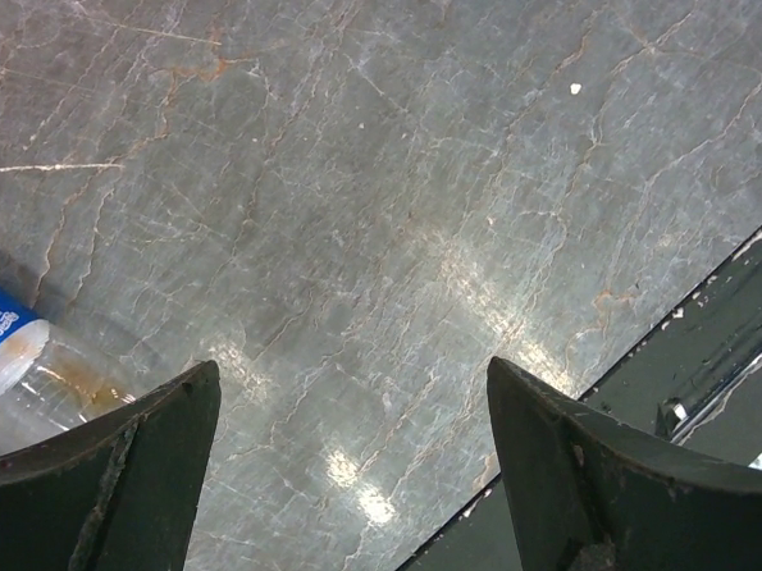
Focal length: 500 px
In camera coordinates, the blue-labelled bottle has a depth of 282 mm.
Laterally, the blue-labelled bottle lies away from the gripper tips by 189 mm to the left.
